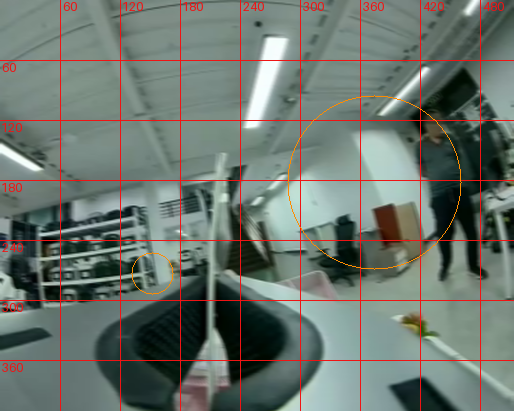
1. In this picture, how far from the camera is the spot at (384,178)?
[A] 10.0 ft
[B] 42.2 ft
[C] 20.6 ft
A
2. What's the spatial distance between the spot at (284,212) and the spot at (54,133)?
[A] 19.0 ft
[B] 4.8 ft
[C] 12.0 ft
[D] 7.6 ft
A
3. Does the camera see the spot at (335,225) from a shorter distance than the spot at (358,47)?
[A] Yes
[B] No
B
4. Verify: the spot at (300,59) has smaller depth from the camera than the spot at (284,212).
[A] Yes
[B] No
A
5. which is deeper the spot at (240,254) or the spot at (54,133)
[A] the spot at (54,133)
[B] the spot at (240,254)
B
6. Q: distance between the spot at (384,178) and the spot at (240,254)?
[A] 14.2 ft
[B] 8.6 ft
A
